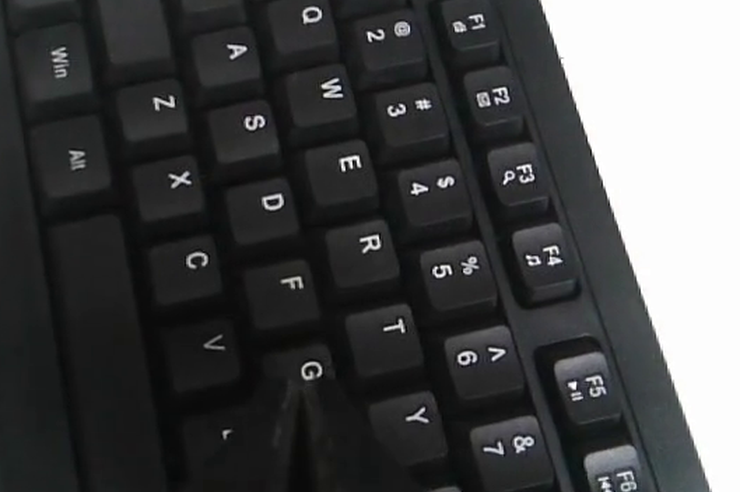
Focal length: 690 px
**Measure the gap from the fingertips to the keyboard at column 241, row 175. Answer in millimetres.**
Around 65 mm to the keyboard at column 241, row 175.

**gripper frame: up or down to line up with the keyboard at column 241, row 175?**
It's up in the gripper's frame.

